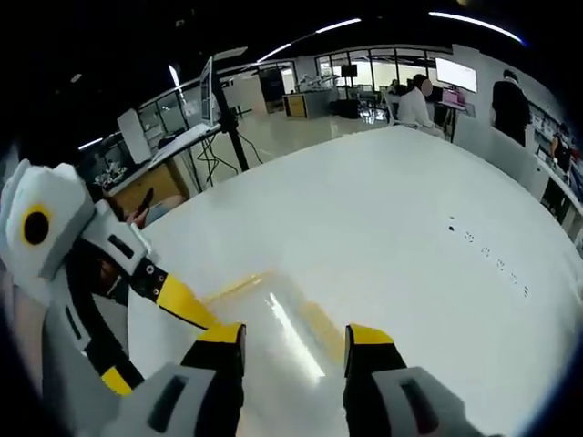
### Which sits in front relative to the camera, the spot at <252, 182> or the yellow latch at <322, 330>?
the yellow latch at <322, 330>

### Given the spot at <363, 234> and the spot at <314, 339>, return the one farther from the camera.
the spot at <363, 234>

### Please determine how far apart the container at <279, 323> and the yellow latch at <322, 330> are.
1.9 in

### Seen from the camera, which is farther off, the spot at <215, 79> or the spot at <309, 305>?
the spot at <215, 79>

### Tell me how far it is between the spot at <274, 248> and the spot at <309, 305>.
4.0 in

### How far away from the viewer does the container at <279, 323> sit?
7.7 in

### Quick check: how far is the spot at <215, 79> from the spot at <314, 339>?
28.6 in

